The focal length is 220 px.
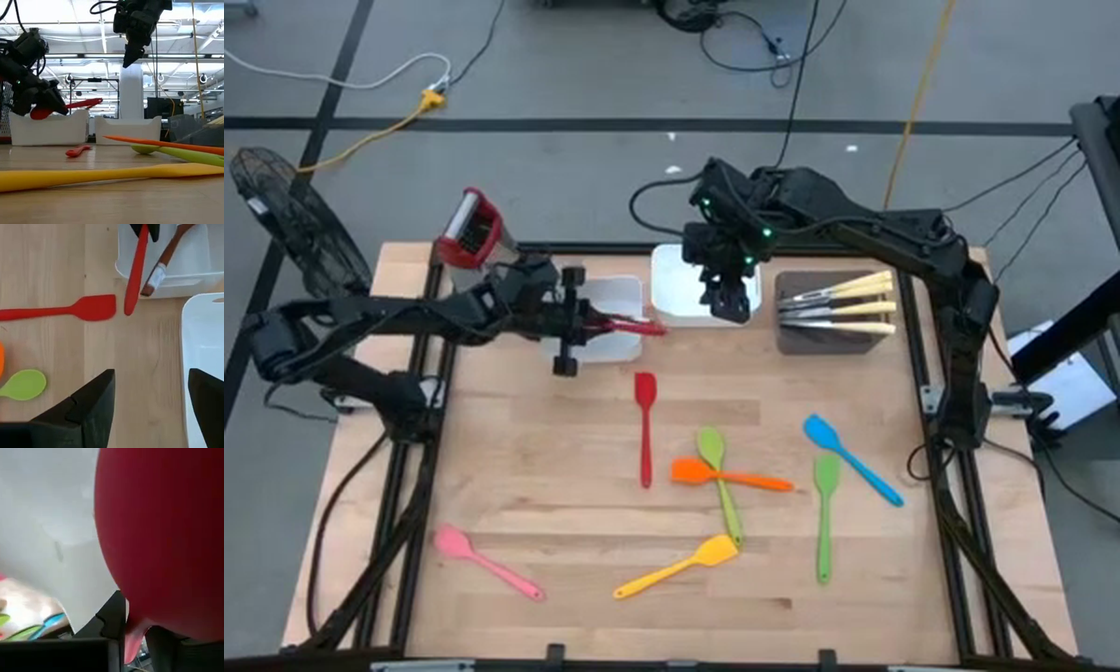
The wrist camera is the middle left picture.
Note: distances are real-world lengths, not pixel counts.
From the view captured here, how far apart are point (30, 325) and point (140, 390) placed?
20.1 cm

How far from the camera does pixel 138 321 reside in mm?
330

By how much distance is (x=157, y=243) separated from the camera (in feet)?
1.13

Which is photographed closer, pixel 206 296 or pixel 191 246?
pixel 206 296

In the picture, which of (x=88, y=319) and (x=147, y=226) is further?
(x=88, y=319)

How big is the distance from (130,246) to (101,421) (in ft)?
1.05

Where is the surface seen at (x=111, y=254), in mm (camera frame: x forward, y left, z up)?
(353, 1, 129)

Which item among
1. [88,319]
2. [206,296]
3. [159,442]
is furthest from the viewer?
[88,319]

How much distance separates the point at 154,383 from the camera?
1.025 feet

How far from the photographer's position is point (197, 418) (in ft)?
0.30

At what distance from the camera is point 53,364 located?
34.3 centimetres

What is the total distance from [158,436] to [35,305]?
27.3 centimetres

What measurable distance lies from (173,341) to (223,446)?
0.25 metres

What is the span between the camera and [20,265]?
37.8cm

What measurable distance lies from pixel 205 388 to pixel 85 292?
29.3 cm

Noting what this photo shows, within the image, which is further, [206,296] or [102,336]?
[102,336]

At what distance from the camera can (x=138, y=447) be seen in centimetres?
30.2

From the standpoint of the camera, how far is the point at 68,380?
33.5 centimetres

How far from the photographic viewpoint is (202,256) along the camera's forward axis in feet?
1.07

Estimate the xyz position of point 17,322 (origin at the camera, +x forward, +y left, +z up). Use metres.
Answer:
(0.364, 0.150, 0.021)

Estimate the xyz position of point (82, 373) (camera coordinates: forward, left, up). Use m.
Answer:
(0.333, 0.044, -0.057)

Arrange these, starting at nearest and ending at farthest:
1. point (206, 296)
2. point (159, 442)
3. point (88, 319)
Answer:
point (206, 296), point (159, 442), point (88, 319)

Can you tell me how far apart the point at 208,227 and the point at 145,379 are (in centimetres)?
24.8
